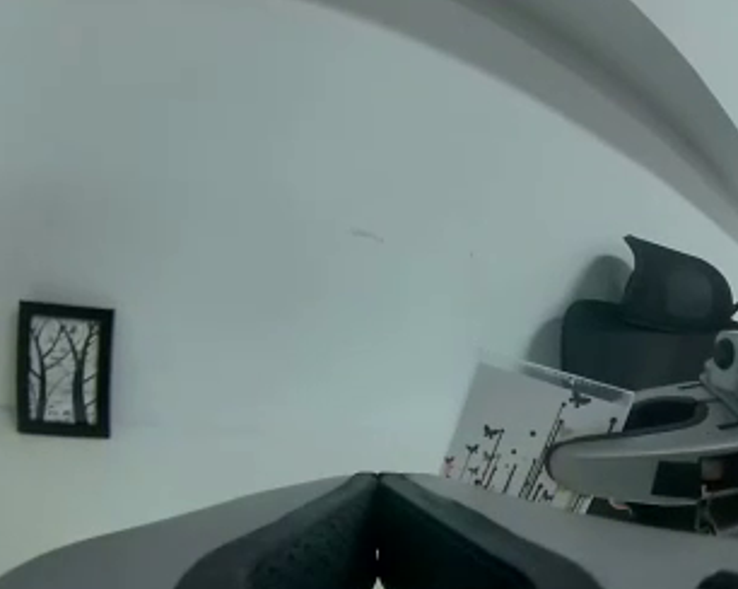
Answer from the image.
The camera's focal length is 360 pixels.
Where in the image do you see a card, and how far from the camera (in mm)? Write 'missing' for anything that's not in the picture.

<531, 430>, 178 millimetres

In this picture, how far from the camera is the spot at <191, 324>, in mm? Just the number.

413

